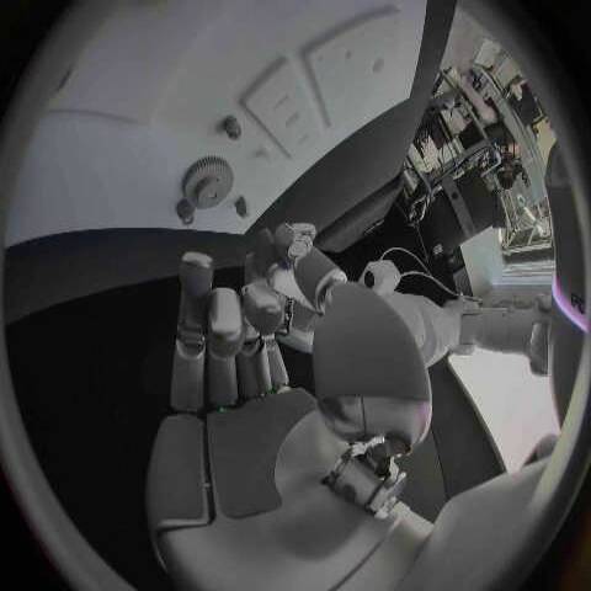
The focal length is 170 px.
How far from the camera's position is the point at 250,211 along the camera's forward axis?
279 mm

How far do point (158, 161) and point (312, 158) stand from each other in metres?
0.216

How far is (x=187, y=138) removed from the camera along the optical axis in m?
0.106

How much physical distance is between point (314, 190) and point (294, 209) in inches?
2.51

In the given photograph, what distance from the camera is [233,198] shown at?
22.3 centimetres

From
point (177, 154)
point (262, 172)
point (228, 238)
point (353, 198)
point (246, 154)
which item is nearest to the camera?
point (177, 154)

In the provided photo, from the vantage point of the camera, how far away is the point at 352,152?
26.8 centimetres

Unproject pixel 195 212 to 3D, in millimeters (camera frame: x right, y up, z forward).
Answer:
(-131, 90, 195)

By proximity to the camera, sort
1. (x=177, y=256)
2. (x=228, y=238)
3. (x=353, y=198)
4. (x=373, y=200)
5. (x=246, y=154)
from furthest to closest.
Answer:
1. (x=373, y=200)
2. (x=353, y=198)
3. (x=228, y=238)
4. (x=177, y=256)
5. (x=246, y=154)

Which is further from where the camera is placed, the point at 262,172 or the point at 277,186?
the point at 277,186

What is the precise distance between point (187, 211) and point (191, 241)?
9.8cm

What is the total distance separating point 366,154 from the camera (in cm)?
29.2

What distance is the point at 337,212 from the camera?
582 mm

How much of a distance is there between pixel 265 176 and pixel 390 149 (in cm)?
33.5

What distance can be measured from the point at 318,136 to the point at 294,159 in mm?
45

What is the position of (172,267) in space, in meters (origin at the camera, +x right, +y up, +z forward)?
(-0.229, 0.042, 0.274)

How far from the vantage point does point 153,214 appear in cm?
14.7

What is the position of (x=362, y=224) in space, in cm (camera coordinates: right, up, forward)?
(55.2, 42.9, 116.4)

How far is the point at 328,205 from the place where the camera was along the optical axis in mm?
466

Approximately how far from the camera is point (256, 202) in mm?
267

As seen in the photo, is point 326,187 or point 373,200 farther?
point 373,200

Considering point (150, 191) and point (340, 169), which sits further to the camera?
point (340, 169)

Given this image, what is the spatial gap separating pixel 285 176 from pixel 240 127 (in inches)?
5.26
